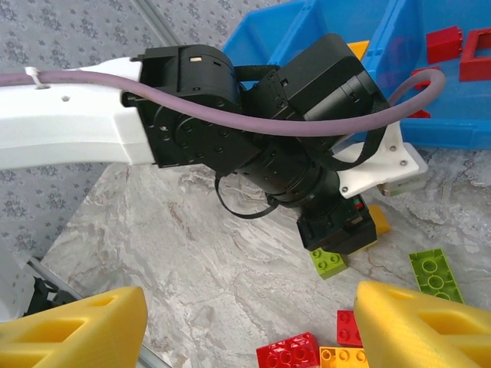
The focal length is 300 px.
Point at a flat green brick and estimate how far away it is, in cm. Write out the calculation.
Pixel: (434, 274)
Endpoints: (418, 286), (451, 272)
Size in pixels = sqrt((451 - 418)**2 + (286 - 272)**2) = 36 px
True size ~ 3.2 cm
Distance = focal length * true size / size in pixels = 300 * 3.2 / 36 = 26.7 cm
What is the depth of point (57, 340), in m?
0.072
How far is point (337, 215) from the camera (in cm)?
27.7
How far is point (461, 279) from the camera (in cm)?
29.0
